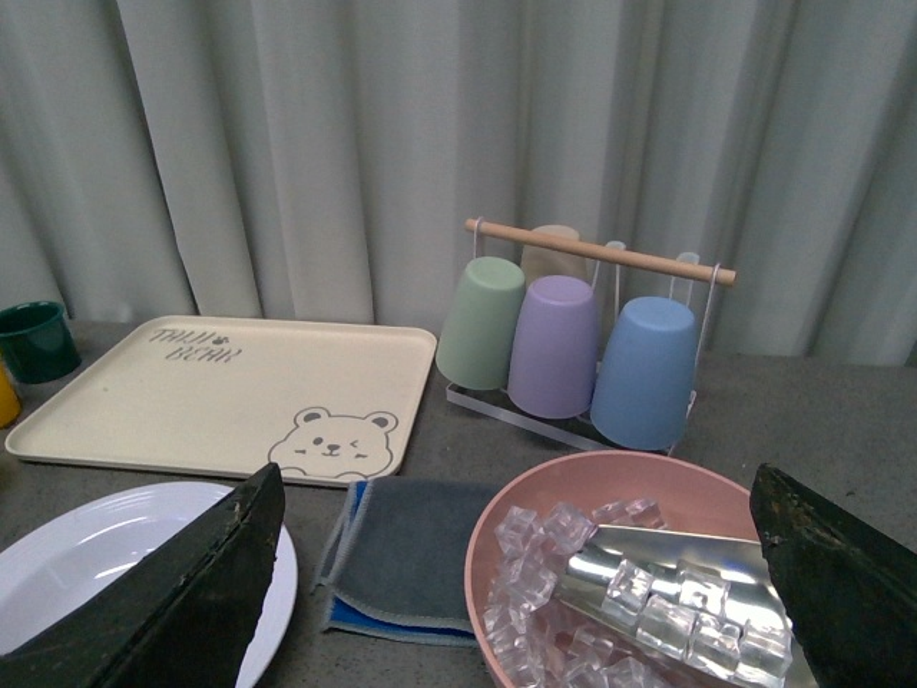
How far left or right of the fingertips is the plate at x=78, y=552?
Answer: left 28.5 cm
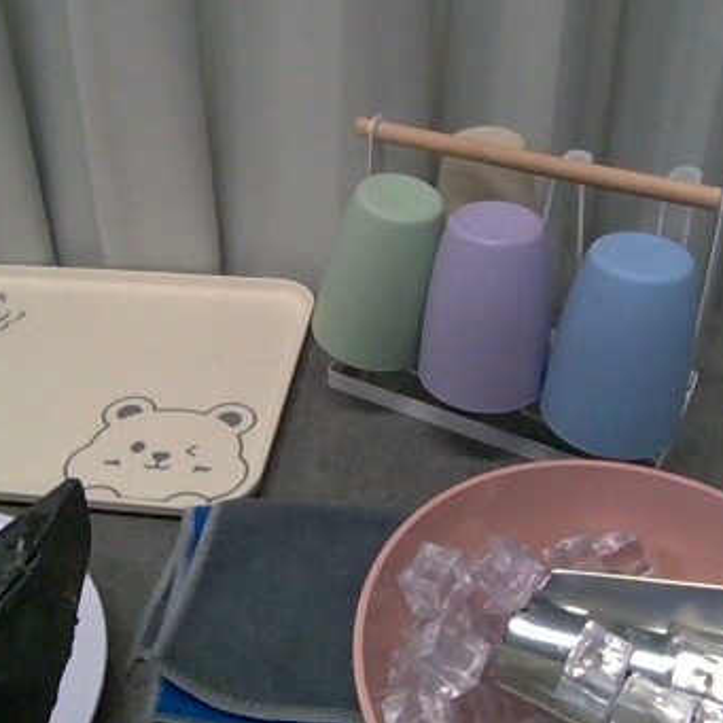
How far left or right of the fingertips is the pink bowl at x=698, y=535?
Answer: right 14.6 cm
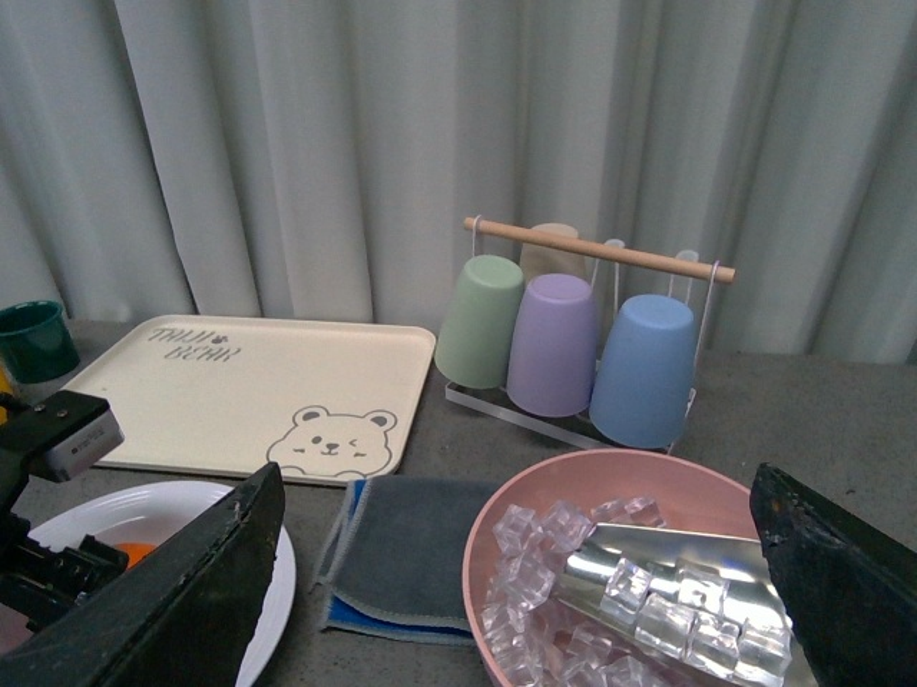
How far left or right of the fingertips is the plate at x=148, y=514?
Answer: left 24.9 cm
